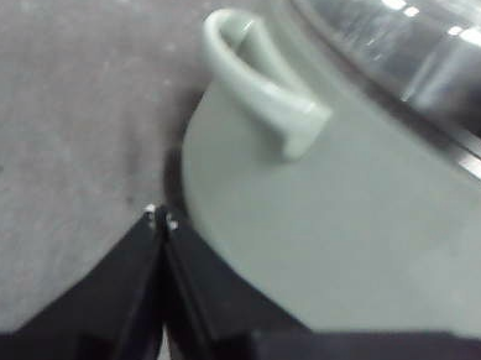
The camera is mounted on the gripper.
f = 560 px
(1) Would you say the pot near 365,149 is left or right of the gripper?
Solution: right
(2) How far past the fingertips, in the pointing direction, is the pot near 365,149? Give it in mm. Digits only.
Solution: 69
